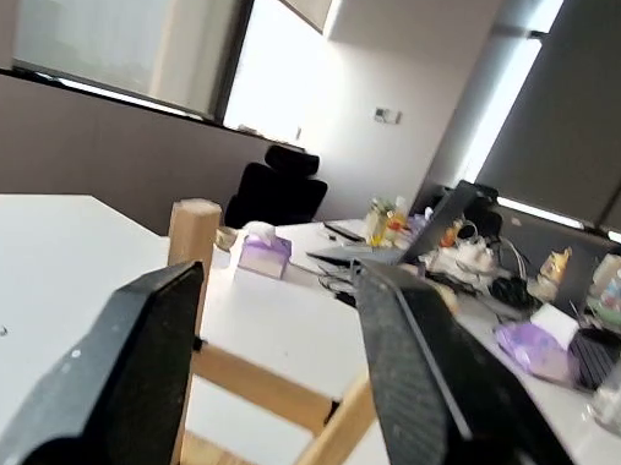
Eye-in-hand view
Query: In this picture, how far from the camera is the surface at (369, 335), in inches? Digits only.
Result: 3.5
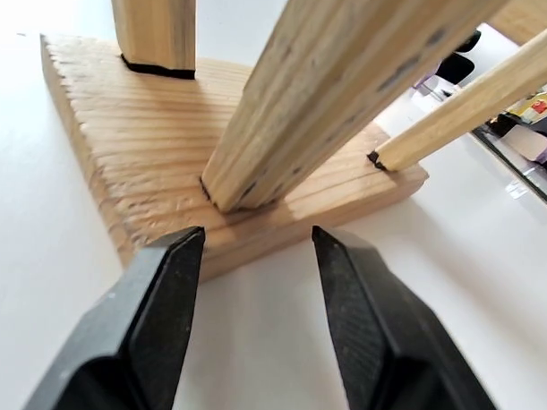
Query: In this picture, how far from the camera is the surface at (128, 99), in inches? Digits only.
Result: 5.5
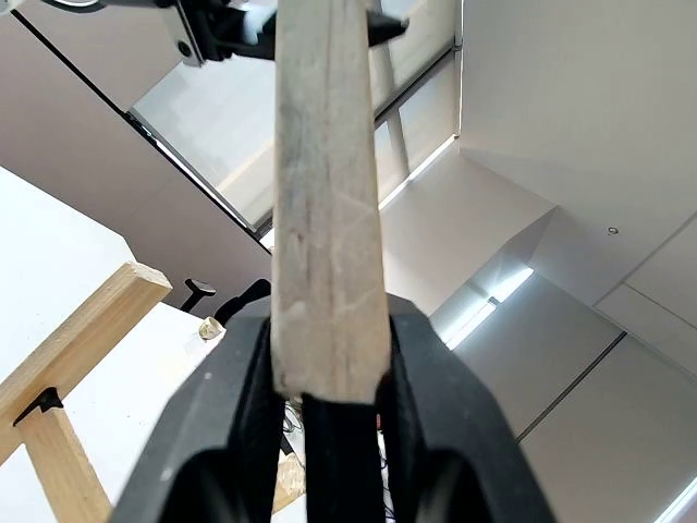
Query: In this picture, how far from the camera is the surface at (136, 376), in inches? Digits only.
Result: 19.8
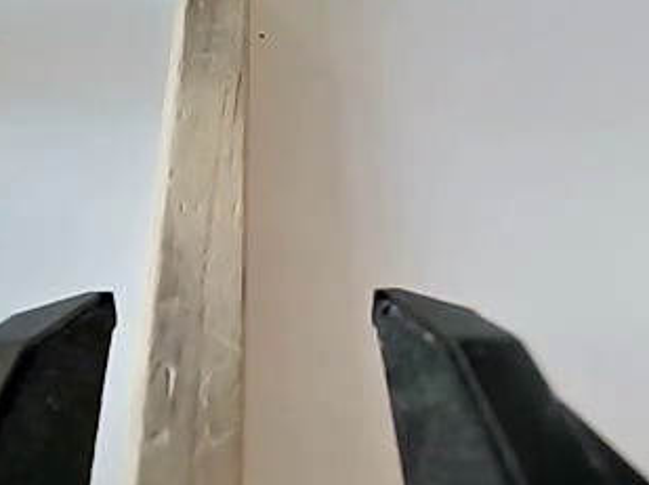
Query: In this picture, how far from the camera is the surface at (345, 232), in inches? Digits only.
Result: 7.0
